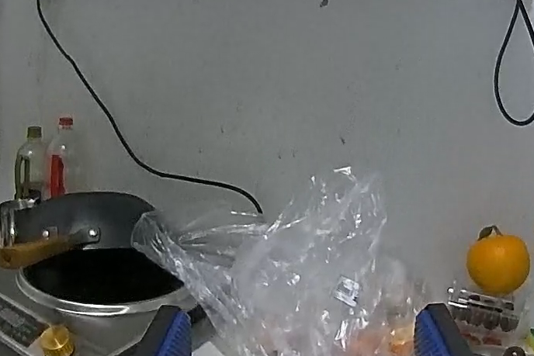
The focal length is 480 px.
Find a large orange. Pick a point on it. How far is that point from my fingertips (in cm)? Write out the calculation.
Where the fingertips would meet: at (305, 318), depth ≈ 12.9 cm
Large orange: at (496, 259), depth ≈ 64.2 cm
Forward = object depth - fingertip depth = 64.2 - 12.9 = 51.3 cm
Right of the fingertips ≈ 27.9 cm
Down from the fingertips ≈ 6.8 cm
Total distance = √(forward² + right² + down²) = √(51.3² + 27.9² + 6.8²) = 58.8 cm
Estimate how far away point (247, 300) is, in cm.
55.9
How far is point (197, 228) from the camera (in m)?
0.734
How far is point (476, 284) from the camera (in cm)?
68.0
